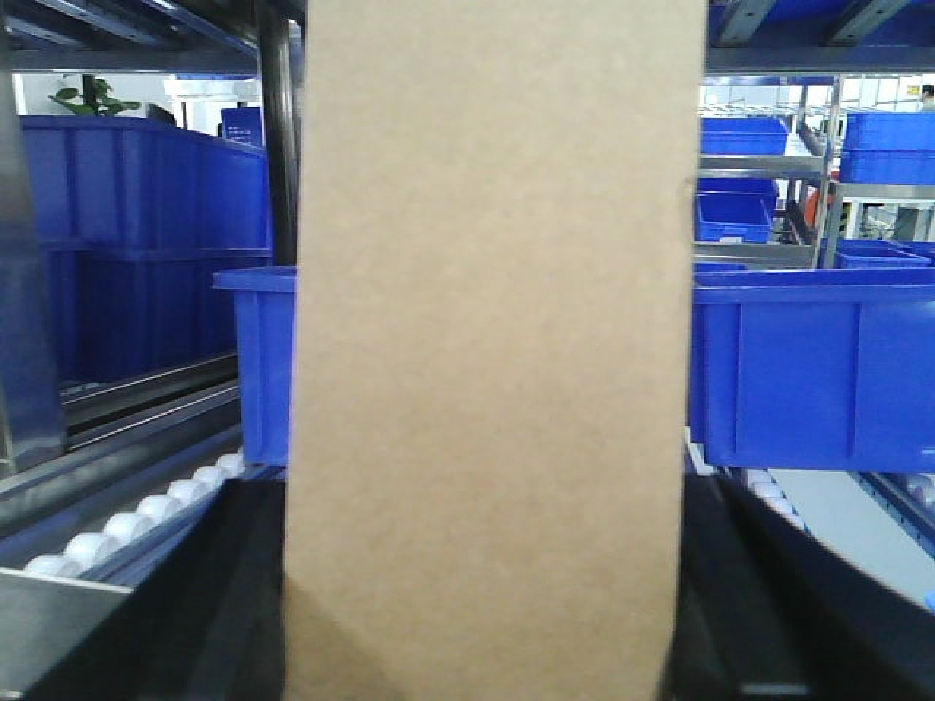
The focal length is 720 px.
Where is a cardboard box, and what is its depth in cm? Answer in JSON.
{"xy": [490, 352], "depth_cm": 8.5}
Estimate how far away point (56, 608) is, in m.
0.37
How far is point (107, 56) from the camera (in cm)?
123.3
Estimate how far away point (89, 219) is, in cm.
87.6
